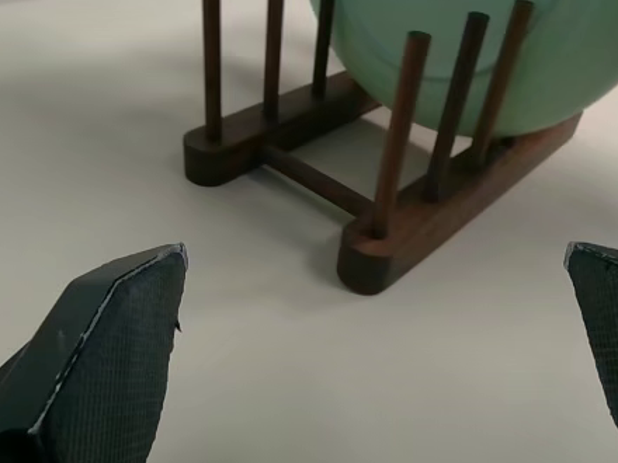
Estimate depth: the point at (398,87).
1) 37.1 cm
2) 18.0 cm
2
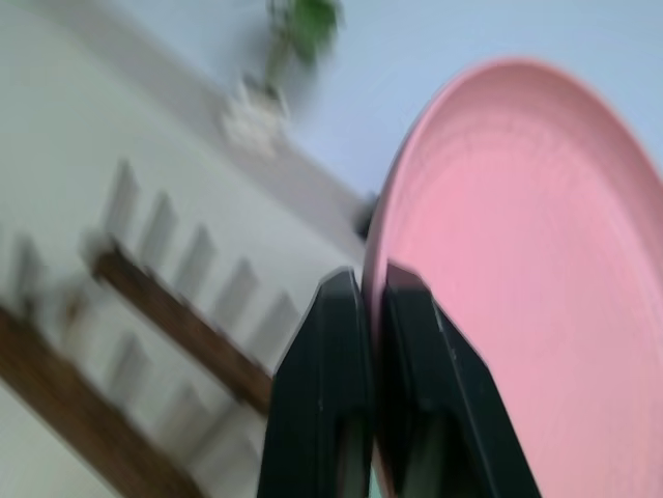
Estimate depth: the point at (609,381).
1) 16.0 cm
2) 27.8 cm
1
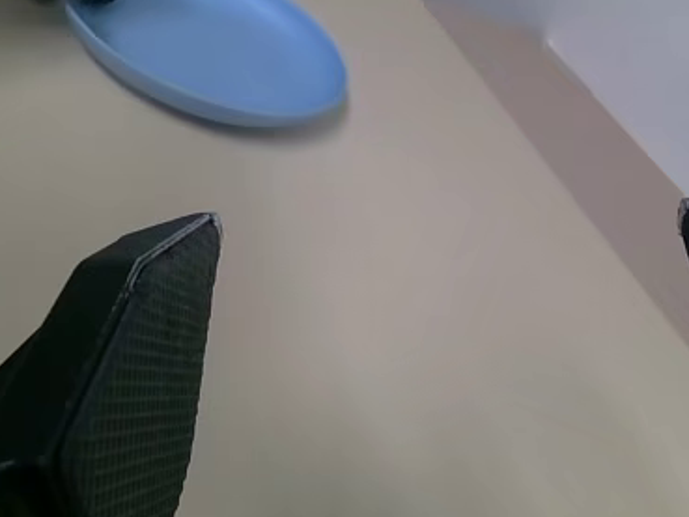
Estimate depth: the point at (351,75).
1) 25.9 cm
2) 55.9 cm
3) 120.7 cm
2
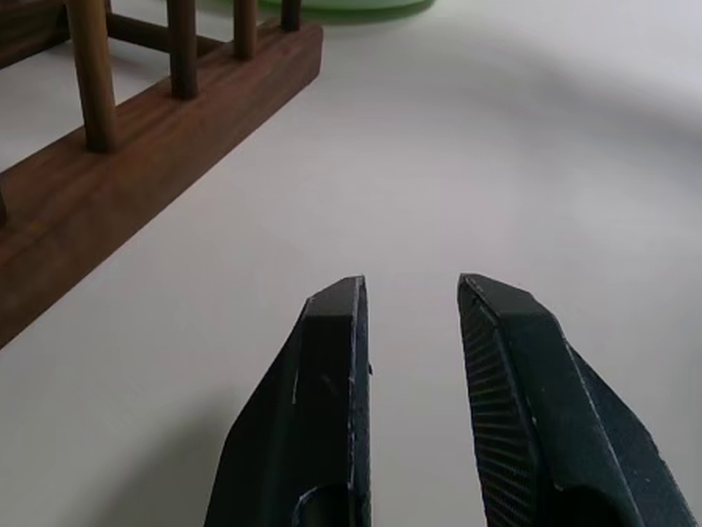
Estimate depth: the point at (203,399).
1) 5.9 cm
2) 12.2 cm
2
